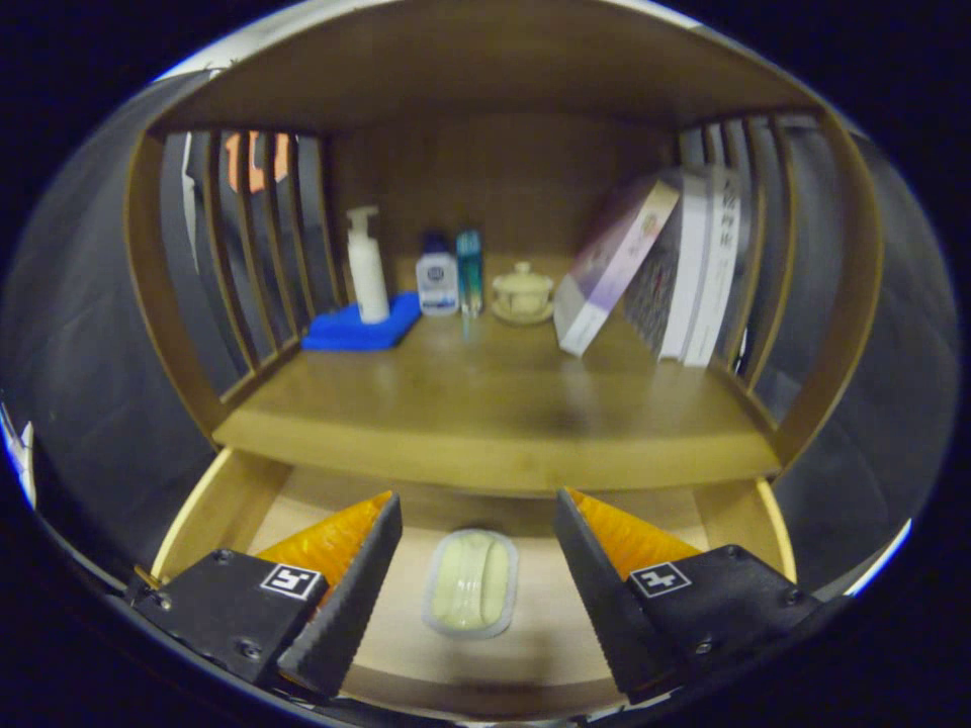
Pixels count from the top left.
Is the x-value of the white pump bottle at x=367, y=268 larger than that of the lidded ceramic cup in the image?
=> no
To put a marker next to the white pump bottle at x=367, y=268 on the side nearest the lidded ceramic cup, should it go on the left or right of the white pump bottle at x=367, y=268 in the photo?
=> right
